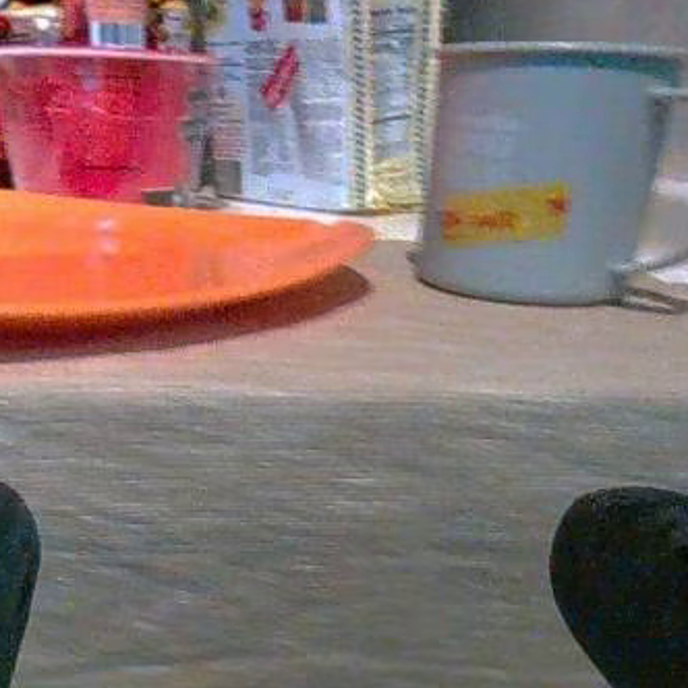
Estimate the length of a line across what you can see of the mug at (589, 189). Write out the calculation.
Physical span ≈ 8.1 cm
Endpoints: (582, 304), (600, 43)
Apparent span = sqrt((600 - 582)^2 + (304 - 43)^2) = 262 px
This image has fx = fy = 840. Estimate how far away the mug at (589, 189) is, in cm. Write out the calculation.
Depth = focal length * physical span / apparent span = 840 * 8.1 / 262 = 26.0 cm
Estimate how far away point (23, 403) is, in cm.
19.4
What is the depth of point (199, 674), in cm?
23.5
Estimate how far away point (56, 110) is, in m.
0.44
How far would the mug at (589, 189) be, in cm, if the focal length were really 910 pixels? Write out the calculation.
Depth = focal length * physical span / apparent span = 910 * 8.1 / 262 = 28.1 cm
